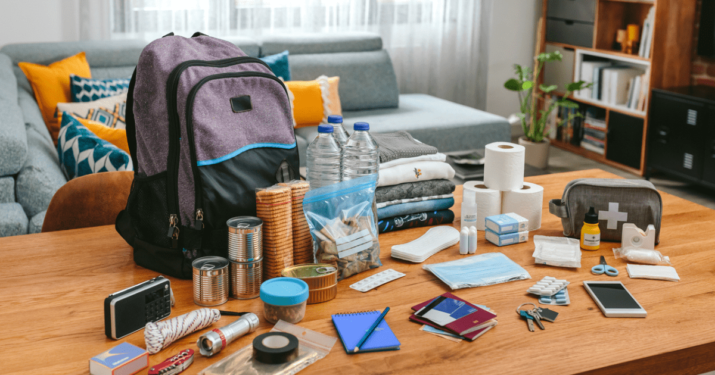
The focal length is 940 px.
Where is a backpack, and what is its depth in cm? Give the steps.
Position in the image: (201, 149)
Opposite edges: (168, 272), (226, 41)
Size in pixels = √((226 − 168)² + (272 − 41)²) = 238 px
Actual size ≈ 46.8 cm
Depth = focal length × actual size ÷ size in pixels = 940 × 46.8 ÷ 238 = 184.8 cm
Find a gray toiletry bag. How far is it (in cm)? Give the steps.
Position in the image: (608, 206)
Opposite edges: (548, 206), (661, 206)
Size in pixels = 661 − 548 = 113 px
Actual size ≈ 24.3 cm
Depth = focal length × actual size ÷ size in pixels = 940 × 24.3 ÷ 113 = 202.1 cm
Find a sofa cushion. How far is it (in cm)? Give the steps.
Position in the image: (321, 43)
Opposite edges: (261, 44), (381, 41)
Size in pixels = √((381 − 261)² + (44 − 41)²) = 120 px
Actual size ≈ 58.3 cm
Depth = focal length × actual size ÷ size in pixels = 940 × 58.3 ÷ 120 = 456.7 cm
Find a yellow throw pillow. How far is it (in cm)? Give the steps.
Position in the image: (54, 86)
Opposite edges: (52, 140), (68, 57)
Size in pixels = √((68 − 52)² + (140 − 57)²) = 85 px
Actual size ≈ 33.1 cm
Depth = focal length × actual size ÷ size in pixels = 940 × 33.1 ÷ 85 = 366.0 cm
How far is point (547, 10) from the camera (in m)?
5.51
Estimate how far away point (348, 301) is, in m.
1.76
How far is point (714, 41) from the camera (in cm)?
430.9
